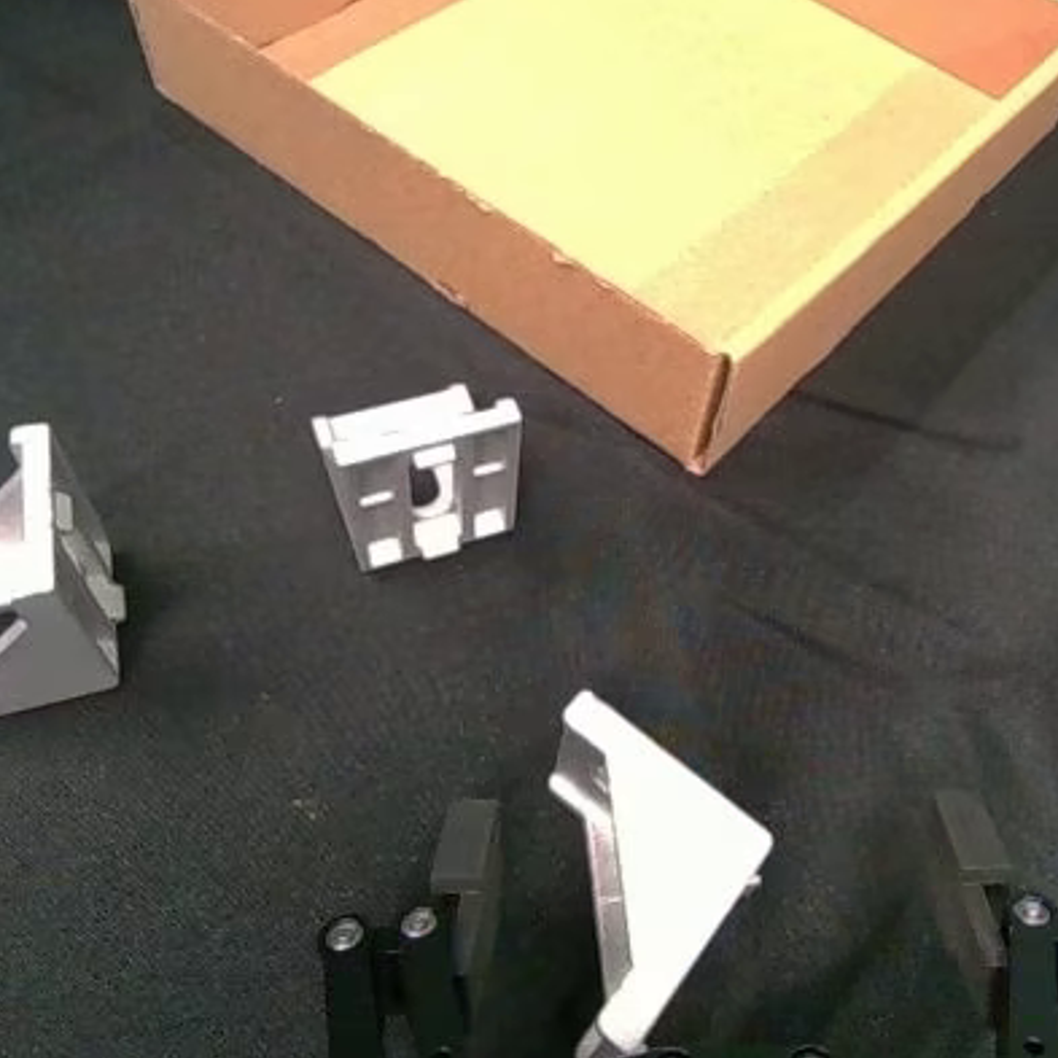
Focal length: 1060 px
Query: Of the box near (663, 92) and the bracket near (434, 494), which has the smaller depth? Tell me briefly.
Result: It looks like the bracket is nearer.
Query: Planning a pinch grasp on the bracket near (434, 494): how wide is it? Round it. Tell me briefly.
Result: 4 cm wide.
